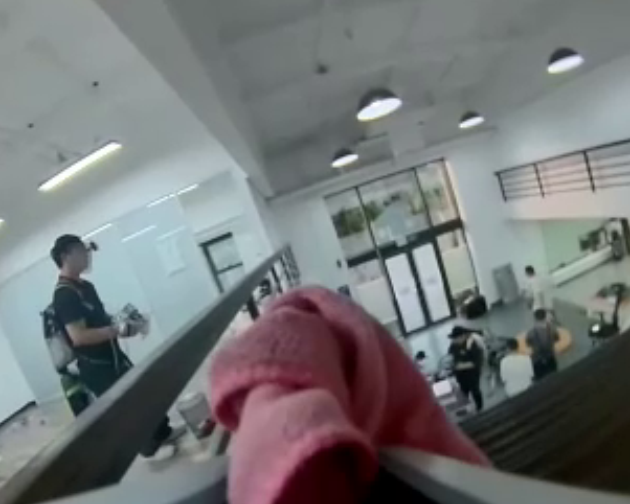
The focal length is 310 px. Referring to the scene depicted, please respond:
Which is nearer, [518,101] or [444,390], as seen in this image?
[444,390]

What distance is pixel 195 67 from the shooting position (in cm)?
150.0

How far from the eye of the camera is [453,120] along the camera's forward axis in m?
7.182

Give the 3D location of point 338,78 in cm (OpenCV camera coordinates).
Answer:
(37.7, -289.5, 495.7)

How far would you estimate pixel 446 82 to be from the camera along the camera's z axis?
19.957 ft

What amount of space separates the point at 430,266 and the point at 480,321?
78.31 inches

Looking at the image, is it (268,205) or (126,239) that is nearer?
(126,239)

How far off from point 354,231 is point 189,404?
6.450m

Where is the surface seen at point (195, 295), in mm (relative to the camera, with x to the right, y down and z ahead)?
(-1769, 629, 4449)

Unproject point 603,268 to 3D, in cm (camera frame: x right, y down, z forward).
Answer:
(738.3, 23.9, 639.4)

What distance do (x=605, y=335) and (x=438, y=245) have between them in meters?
4.555

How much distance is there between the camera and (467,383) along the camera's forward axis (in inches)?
168.03

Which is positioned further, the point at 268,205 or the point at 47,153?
the point at 268,205

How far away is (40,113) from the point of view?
291.5cm

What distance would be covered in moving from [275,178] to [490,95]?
5259 mm

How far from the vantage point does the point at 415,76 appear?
5.588 meters

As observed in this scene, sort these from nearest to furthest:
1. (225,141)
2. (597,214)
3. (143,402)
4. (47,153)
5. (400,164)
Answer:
1. (143,402)
2. (225,141)
3. (47,153)
4. (597,214)
5. (400,164)

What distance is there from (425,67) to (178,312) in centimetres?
603.8

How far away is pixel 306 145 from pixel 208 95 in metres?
5.656

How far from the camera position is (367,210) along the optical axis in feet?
26.024

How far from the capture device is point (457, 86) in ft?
20.934

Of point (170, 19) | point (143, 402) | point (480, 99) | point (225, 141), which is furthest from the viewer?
point (480, 99)

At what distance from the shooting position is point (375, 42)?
4330mm
